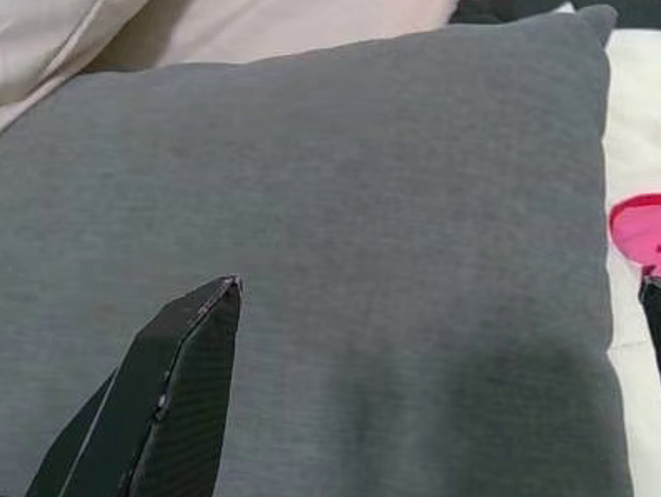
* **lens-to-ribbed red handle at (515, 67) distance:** no ribbed red handle in this image
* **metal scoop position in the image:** metal scoop not found
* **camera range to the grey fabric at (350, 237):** 0.249 m
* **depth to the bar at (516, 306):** not in frame
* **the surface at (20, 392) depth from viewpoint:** 0.272 m
